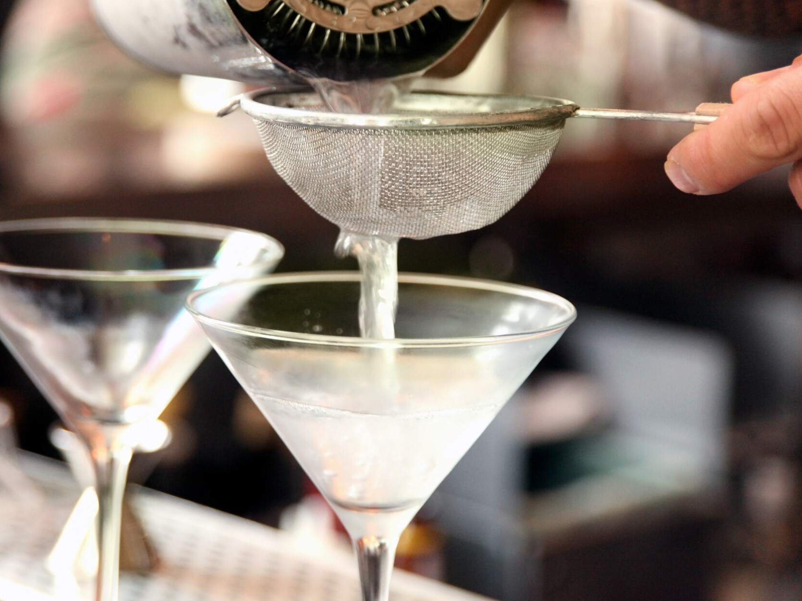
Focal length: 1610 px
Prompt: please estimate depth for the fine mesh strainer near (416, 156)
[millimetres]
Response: 410 millimetres

